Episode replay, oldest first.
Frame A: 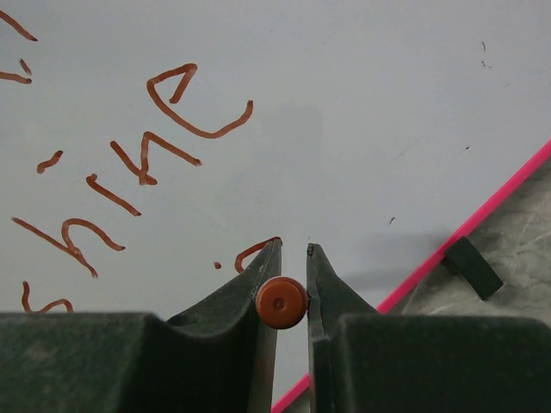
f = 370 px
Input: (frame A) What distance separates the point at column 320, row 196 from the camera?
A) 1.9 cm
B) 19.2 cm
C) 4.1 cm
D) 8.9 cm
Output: B
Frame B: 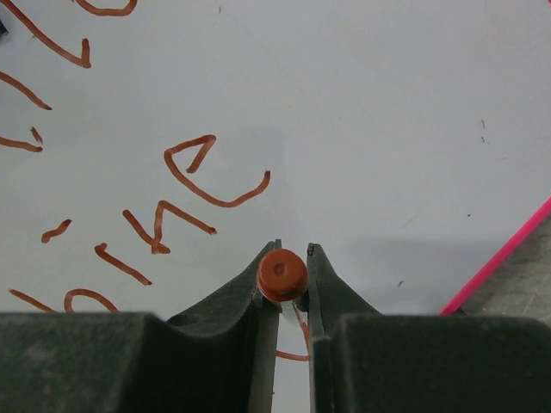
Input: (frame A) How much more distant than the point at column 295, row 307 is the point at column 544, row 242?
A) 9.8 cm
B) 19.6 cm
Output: A
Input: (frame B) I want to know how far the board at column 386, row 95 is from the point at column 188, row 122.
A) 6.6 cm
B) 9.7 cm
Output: B
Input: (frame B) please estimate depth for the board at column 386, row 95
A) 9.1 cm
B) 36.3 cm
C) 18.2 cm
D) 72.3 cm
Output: C
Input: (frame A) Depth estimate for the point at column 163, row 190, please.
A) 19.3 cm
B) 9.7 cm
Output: A
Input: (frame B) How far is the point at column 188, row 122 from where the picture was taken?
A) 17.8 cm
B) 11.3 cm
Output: A
